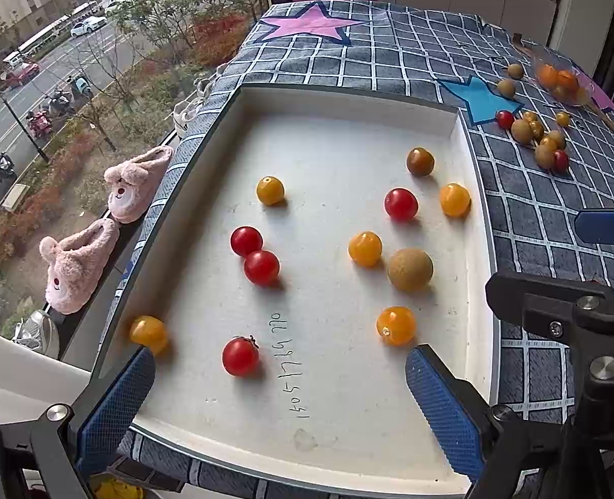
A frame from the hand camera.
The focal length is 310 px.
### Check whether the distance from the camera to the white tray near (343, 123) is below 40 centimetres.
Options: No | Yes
Yes

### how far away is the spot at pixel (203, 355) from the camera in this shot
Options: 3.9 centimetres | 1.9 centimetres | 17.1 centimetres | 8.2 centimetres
17.1 centimetres

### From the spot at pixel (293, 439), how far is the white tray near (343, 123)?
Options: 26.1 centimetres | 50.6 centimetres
26.1 centimetres

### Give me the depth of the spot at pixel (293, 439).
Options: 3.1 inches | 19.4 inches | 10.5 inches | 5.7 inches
5.7 inches

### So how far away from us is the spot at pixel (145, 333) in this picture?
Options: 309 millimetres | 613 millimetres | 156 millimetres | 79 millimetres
156 millimetres

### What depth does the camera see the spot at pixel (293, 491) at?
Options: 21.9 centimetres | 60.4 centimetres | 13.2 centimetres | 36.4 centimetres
13.2 centimetres

